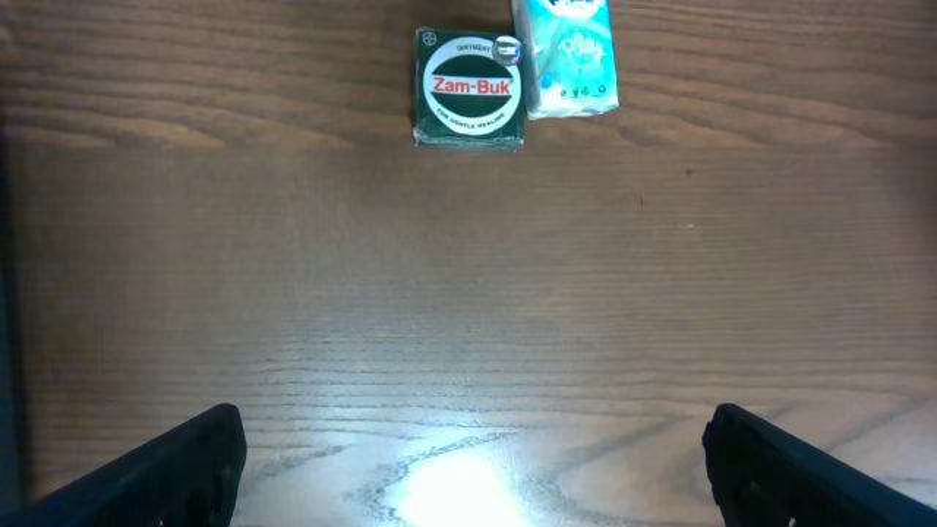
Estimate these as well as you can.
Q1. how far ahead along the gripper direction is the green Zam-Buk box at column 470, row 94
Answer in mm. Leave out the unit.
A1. 214

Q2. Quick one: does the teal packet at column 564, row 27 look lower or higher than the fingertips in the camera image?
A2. higher

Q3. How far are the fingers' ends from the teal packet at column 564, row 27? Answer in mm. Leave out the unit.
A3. 246

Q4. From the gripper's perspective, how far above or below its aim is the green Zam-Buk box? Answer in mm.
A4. 40 up

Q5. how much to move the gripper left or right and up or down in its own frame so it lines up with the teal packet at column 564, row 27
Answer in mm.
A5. 52 right, then 75 up

